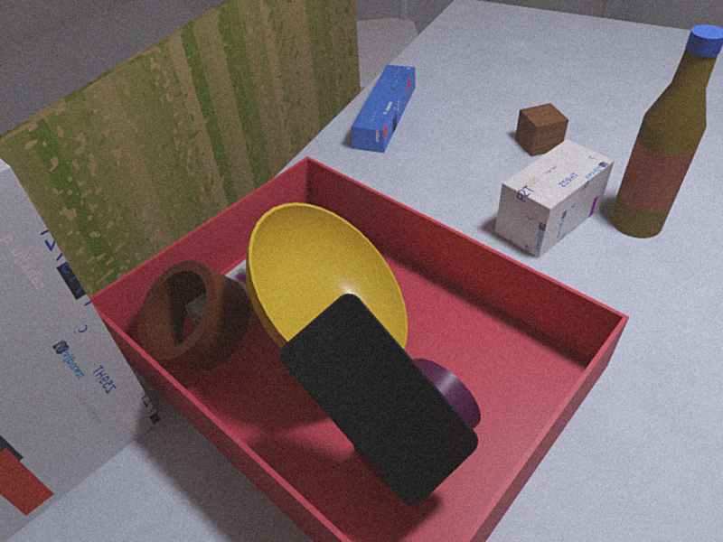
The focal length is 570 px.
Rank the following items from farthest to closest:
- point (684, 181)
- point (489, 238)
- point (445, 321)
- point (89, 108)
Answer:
point (89, 108)
point (684, 181)
point (489, 238)
point (445, 321)

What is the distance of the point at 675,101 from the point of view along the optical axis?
56.2 cm

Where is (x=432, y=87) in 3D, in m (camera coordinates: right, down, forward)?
(0.117, -0.304, 0.944)

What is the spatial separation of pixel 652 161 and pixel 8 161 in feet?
2.474

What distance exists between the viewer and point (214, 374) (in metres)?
0.564

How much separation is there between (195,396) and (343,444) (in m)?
0.154

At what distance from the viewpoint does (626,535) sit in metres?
0.442

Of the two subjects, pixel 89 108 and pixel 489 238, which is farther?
pixel 89 108

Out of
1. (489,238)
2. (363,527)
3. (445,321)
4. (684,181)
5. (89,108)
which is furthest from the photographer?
(89,108)

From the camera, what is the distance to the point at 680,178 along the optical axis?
0.613 m

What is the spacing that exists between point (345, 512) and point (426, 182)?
1.475 feet

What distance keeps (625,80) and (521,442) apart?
691mm

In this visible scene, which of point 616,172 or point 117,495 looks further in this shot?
point 616,172

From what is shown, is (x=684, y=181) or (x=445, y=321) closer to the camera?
(x=445, y=321)

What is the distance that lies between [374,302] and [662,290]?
31.0cm

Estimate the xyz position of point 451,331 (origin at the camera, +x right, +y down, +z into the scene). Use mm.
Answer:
(92, 62, 586)

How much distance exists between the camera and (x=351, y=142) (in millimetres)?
843

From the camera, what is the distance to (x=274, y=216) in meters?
0.543

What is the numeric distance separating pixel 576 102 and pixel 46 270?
78.9 cm

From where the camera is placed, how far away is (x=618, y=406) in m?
0.520

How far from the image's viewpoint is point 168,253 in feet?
1.937

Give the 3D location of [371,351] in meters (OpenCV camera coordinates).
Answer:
(0.008, 0.060, 0.423)

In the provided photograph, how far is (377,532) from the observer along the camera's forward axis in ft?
1.478
